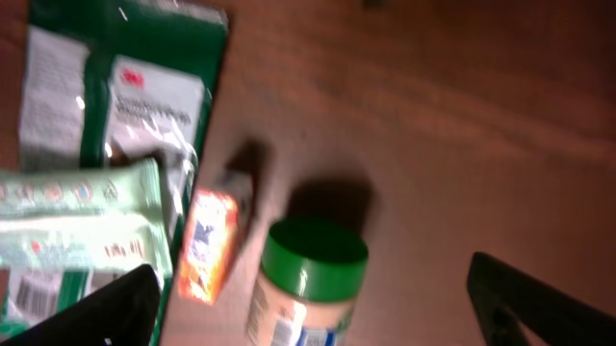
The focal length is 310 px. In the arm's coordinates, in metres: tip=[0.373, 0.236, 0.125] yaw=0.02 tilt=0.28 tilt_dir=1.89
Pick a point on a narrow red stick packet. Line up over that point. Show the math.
Narrow red stick packet: pixel (215, 232)
Going straight down, the gripper lands at: (321, 190)
Offset right in the picture ≈ -0.061 m
Offset up in the picture ≈ -0.016 m
Picture right, in the arm's axes = (cos(yaw), sin(yaw)) = (cos(0.02), sin(0.02)) = (1.000, 0.020)
Picture up, in the arm's axes = (-sin(yaw), cos(yaw)) = (-0.020, 1.000)
Move = offset right × picture right + offset up × picture up = -0.061 × (1.000, 0.020) + (-0.016) × (-0.020, 1.000) = (-0.061, -0.017) m
New position = tip + move = (0.373, 0.236) + (-0.061, -0.017) = (0.312, 0.219) m
Distance to move = √((-0.061)² + (-0.017)²) = 0.063 m
Lined up to begin with (within 0.02 m)? 0.063 ≥ 0.02, so no
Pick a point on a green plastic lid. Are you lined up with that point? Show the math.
Green plastic lid: pixel (315, 254)
Going straight down, the gripper lands at: (321, 190)
Offset right in the picture ≈ -0.001 m
Offset up in the picture ≈ -0.025 m
Picture right, in the arm's axes = (cos(yaw), sin(yaw)) = (cos(0.02), sin(0.02)) = (1.000, 0.020)
Picture up, in the arm's axes = (-sin(yaw), cos(yaw)) = (-0.020, 1.000)
Move = offset right × picture right + offset up × picture up = -0.001 × (1.000, 0.020) + (-0.025) × (-0.020, 1.000) = (-0.001, -0.025) m
New position = tip + move = (0.373, 0.236) + (-0.001, -0.025) = (0.372, 0.211) m
Distance to move = √((-0.001)² + (-0.025)²) = 0.025 m
Lined up (within 0.02 m)? 0.025 ≥ 0.02, so no
